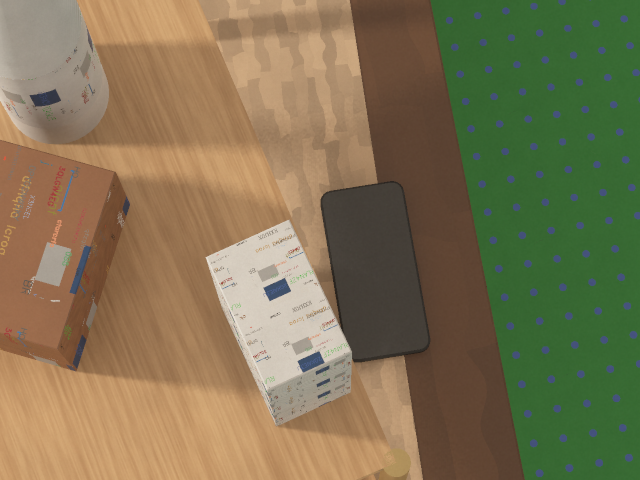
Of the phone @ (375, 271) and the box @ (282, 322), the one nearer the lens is the box.
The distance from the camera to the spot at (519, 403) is 2.33 m.
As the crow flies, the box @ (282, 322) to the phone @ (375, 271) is 0.51 m.
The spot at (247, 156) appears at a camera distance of 1.35 m.
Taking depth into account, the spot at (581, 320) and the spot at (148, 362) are 1.13 m apart.
